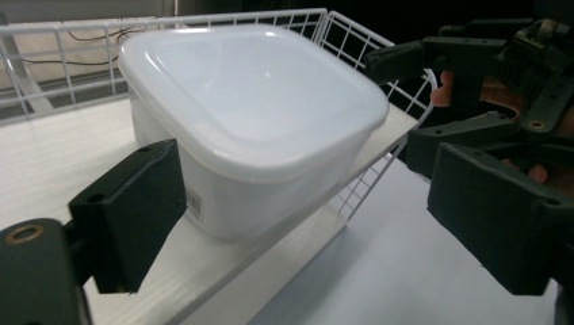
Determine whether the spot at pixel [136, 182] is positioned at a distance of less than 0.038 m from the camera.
No.

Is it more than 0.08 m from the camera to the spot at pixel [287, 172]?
Yes.

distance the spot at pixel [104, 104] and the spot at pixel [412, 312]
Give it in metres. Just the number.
0.408

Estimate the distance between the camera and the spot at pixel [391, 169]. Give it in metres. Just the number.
0.577

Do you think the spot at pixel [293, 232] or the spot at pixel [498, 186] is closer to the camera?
spot at pixel [498, 186]

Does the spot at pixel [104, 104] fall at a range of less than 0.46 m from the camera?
Yes.

